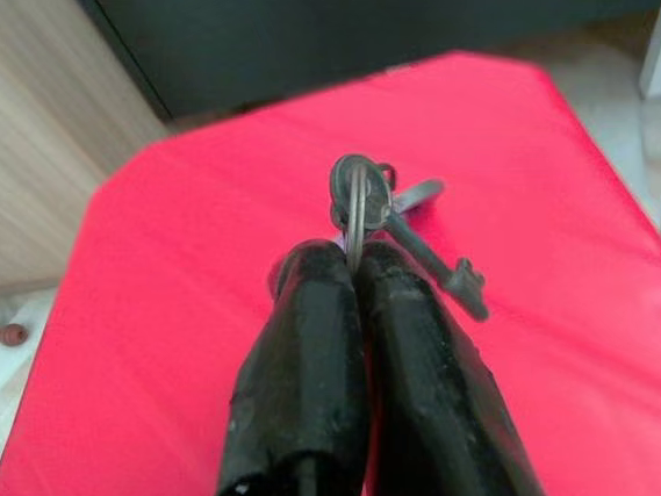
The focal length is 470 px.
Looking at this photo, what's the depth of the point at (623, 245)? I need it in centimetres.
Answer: That's 15.7 centimetres.
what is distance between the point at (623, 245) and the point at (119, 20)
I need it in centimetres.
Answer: Estimated: 63.3 centimetres.
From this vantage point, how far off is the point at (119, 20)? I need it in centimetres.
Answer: 58.4 centimetres, roughly.
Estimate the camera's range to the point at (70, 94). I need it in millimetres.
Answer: 524 millimetres, roughly.
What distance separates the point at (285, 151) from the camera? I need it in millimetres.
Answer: The point at (285, 151) sits about 240 millimetres away.
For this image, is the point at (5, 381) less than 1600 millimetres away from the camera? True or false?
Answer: true
